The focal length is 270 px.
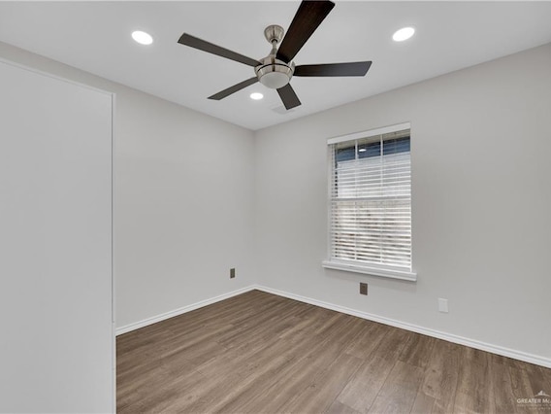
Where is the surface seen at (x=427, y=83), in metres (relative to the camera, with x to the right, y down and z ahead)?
(1.57, -1.29, 2.93)

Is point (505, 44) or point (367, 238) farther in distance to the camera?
point (367, 238)

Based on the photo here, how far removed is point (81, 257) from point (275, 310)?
2.62 metres

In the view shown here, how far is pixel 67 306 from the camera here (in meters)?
1.27

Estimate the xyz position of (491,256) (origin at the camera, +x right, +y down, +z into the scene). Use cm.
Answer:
(194, 44, 257)

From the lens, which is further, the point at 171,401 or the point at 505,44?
the point at 505,44

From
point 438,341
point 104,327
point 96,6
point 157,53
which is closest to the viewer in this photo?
point 104,327

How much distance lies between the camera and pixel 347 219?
359cm

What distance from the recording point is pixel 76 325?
4.27 ft

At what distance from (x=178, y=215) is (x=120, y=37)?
1.92m

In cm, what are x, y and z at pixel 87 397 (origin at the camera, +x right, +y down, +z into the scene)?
(-95, 96, 133)

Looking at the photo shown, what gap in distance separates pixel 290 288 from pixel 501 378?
2385mm

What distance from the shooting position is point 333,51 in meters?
2.36

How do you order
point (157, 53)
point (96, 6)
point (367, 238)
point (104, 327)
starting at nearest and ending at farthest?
1. point (104, 327)
2. point (96, 6)
3. point (157, 53)
4. point (367, 238)

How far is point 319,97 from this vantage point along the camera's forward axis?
329 centimetres

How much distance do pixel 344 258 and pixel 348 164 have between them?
48.0 inches

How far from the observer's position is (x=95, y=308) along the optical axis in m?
1.37

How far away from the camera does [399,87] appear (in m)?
3.09

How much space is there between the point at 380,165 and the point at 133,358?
3229 mm

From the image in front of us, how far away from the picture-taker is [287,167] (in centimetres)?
410

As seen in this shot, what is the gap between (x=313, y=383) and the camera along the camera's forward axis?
6.79 ft

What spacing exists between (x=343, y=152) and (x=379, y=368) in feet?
8.03

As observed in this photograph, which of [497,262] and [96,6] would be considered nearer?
[96,6]
